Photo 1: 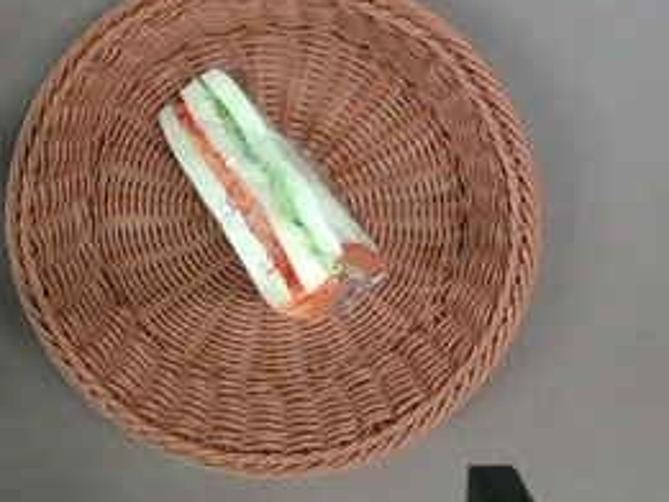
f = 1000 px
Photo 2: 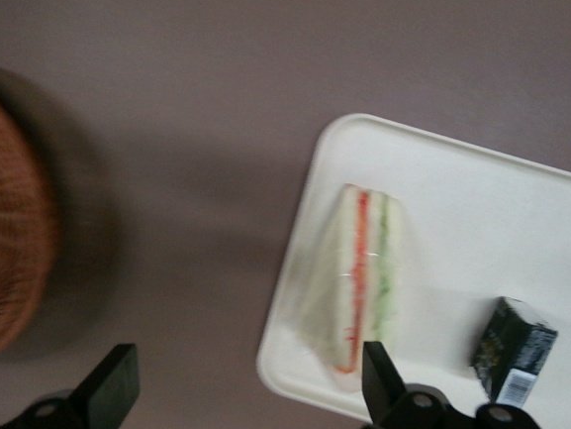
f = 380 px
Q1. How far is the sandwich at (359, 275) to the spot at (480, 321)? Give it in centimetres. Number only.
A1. 14.1

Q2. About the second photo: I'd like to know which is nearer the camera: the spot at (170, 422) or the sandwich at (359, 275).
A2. sandwich at (359, 275)

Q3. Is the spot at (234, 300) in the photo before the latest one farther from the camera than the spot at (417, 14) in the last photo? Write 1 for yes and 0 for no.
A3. 1

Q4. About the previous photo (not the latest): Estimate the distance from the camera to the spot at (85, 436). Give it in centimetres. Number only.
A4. 64.6

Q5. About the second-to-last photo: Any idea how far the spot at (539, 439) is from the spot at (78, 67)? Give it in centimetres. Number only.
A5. 36.3

